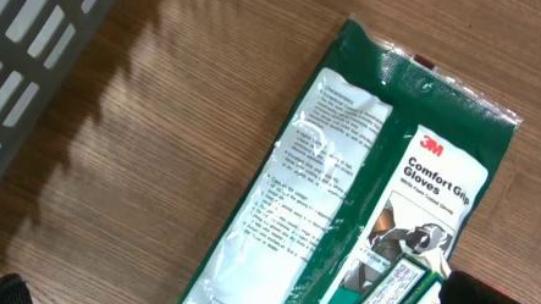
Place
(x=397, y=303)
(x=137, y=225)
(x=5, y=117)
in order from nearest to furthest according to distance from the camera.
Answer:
(x=5, y=117) → (x=397, y=303) → (x=137, y=225)

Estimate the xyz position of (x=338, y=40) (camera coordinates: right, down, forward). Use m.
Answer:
(0.045, -0.074, 0.269)

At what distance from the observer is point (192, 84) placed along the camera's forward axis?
0.853 ft

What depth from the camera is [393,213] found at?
24.6 centimetres

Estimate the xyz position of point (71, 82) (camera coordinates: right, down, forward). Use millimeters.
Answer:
(-131, -46, 251)

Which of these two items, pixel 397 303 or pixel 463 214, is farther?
pixel 463 214

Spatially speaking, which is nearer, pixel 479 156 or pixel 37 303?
pixel 37 303

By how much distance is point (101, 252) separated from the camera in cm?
24.1

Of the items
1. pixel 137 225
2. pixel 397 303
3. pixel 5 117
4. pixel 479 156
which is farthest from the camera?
pixel 479 156

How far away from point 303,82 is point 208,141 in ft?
0.245

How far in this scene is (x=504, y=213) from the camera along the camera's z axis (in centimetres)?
27.4

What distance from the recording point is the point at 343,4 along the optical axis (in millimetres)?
278

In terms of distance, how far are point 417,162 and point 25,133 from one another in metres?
0.239

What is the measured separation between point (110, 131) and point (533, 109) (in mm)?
285

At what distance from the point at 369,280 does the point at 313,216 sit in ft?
0.160

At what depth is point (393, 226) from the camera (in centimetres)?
24.5

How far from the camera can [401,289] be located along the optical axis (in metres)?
0.224

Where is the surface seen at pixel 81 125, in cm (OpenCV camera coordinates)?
(-12.3, -1.8, 24.9)

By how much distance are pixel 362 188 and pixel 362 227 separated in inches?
0.92

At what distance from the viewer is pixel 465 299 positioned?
8.3cm

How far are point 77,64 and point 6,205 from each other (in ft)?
0.335

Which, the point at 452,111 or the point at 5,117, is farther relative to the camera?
the point at 452,111

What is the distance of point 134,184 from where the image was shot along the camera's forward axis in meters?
0.248
